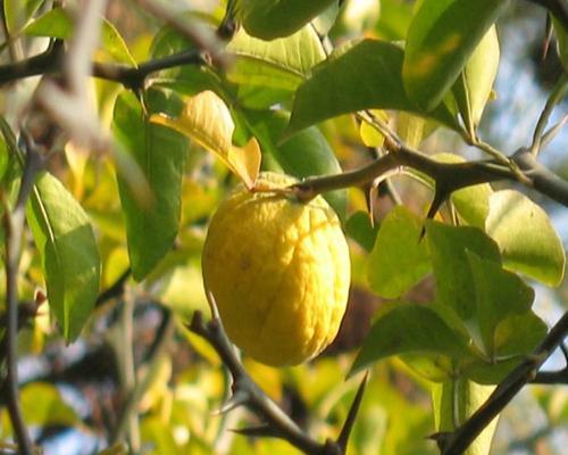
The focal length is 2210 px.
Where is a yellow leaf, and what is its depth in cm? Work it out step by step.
Location: (215, 133)
Opposite edges: (184, 106), (258, 171)
Size in the image = sqrt((258 - 184)^2 + (171 - 106)^2) = 98 px
Physical size: about 3.2 cm
Distance from the camera = focal length * physical size / size in the image = 2210 * 3.2 / 98 = 72.2 cm
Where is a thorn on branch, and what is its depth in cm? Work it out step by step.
Location: (352, 415)
Opposite edges: (341, 449), (367, 372)
Size in the image = sqrt((367 - 341)^2 + (449 - 372)^2) = 81 px
Physical size: about 2.8 cm
Distance from the camera = focal length * physical size / size in the image = 2210 * 2.8 / 81 = 76.4 cm
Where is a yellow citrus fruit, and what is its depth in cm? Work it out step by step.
Location: (277, 271)
Opposite edges: (259, 175), (293, 364)
Size in the image = sqrt((293 - 259)^2 + (364 - 175)^2) = 192 px
Physical size: about 6.3 cm
Distance from the camera = focal length * physical size / size in the image = 2210 * 6.3 / 192 = 72.5 cm
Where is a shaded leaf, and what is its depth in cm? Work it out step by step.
Location: (160, 183)
Opposite edges: (133, 94), (151, 270)
Size in the image = sqrt((151 - 133)^2 + (270 - 94)^2) = 177 px
Physical size: about 6.4 cm
Distance from the camera = focal length * physical size / size in the image = 2210 * 6.4 / 177 = 79.9 cm
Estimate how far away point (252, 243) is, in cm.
72.7
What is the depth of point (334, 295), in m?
0.74
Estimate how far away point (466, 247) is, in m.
0.73
